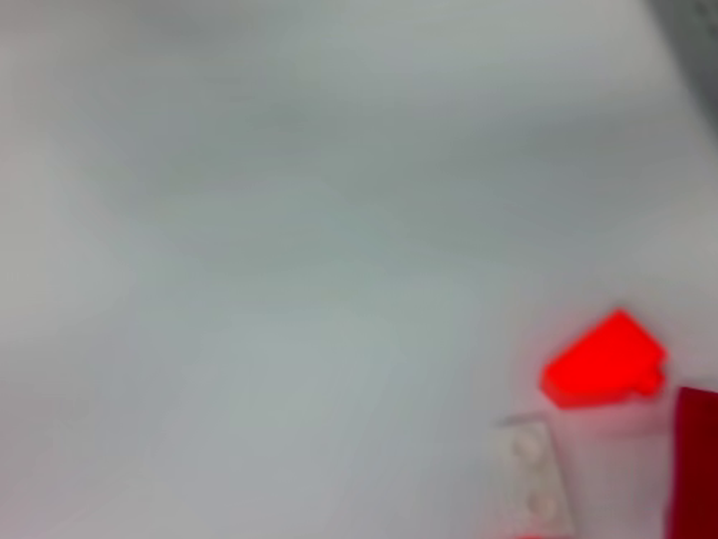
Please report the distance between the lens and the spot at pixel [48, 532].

27.5 cm

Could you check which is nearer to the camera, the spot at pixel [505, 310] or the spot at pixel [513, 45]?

the spot at pixel [505, 310]

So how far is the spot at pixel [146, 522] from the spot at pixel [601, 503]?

13.8 cm

